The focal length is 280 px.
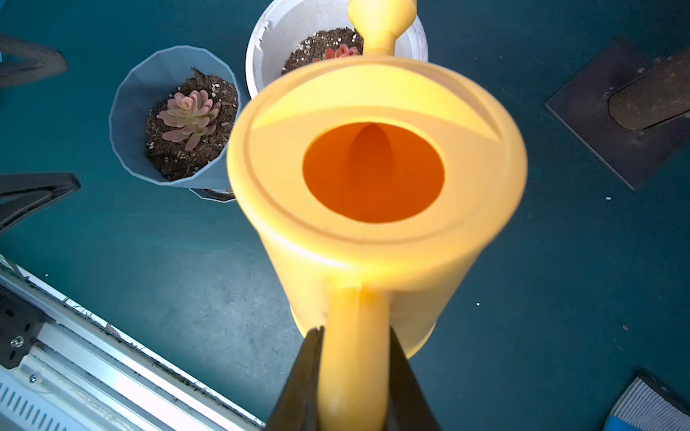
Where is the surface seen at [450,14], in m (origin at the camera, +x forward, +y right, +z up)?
(0.399, 0.160, 0.285)

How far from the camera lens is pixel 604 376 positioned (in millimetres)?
349

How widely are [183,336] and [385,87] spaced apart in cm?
40.9

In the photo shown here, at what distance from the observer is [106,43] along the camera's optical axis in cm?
42.4

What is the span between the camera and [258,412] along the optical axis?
1.191 ft

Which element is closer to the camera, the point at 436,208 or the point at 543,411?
the point at 436,208

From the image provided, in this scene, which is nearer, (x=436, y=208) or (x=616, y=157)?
(x=436, y=208)

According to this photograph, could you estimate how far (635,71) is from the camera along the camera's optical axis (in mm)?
377

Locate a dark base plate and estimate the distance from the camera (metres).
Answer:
(586,114), 0.374 metres

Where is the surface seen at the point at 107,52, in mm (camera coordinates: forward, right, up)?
(422, -388, 248)

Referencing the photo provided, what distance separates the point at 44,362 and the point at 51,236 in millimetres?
158

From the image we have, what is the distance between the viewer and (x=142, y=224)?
15.47 inches

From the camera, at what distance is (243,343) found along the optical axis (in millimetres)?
371

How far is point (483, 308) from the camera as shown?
0.362 m

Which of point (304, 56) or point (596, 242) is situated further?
point (596, 242)

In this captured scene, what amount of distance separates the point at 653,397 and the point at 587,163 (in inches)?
10.17

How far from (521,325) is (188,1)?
662mm

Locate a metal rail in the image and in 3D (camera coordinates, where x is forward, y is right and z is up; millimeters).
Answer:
(115,341), at (380, -308, -157)

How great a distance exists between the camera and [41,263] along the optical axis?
0.395m
